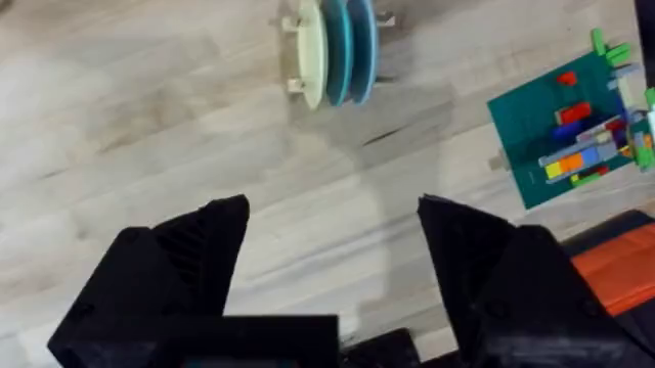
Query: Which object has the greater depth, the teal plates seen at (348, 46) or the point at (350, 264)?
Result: point at (350, 264)
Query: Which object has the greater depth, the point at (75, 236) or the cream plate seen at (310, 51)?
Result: point at (75, 236)
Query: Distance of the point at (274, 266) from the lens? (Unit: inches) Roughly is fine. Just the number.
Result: 20
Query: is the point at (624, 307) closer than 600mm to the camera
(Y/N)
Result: Y
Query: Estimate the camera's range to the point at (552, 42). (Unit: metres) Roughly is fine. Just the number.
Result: 0.45
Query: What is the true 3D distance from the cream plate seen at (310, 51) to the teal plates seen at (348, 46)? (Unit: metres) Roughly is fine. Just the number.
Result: 0.06
